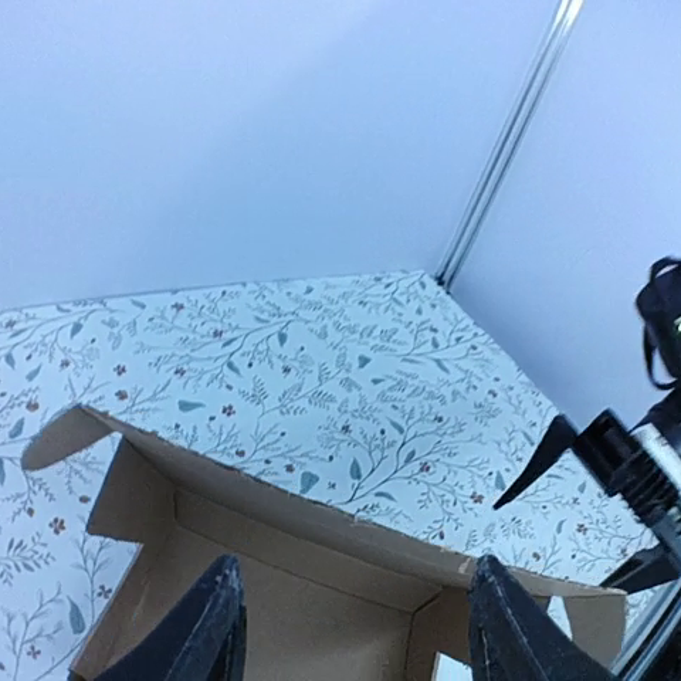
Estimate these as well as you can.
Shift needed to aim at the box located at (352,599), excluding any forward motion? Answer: left: 0.5 centimeters; down: 31.5 centimeters
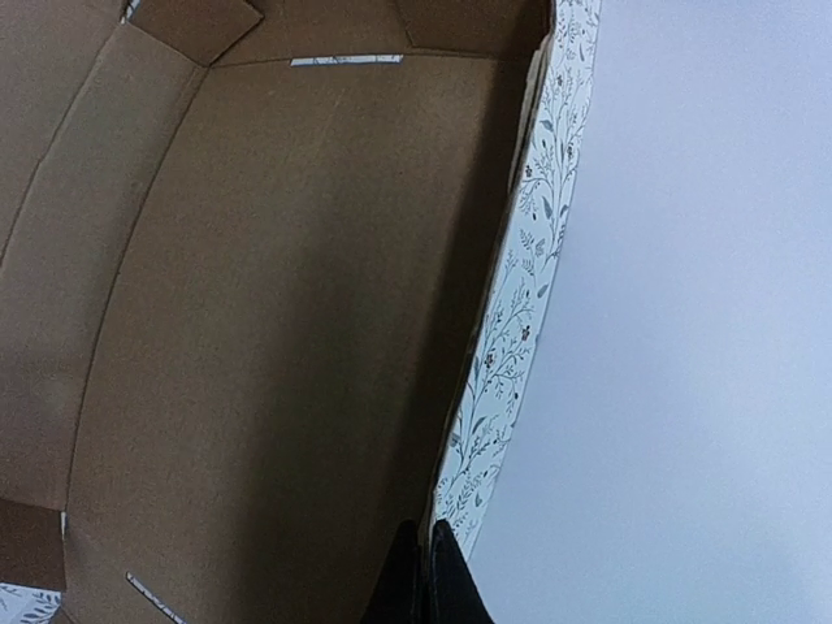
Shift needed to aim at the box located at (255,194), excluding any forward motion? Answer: left: 6.9 centimeters; up: 5.8 centimeters
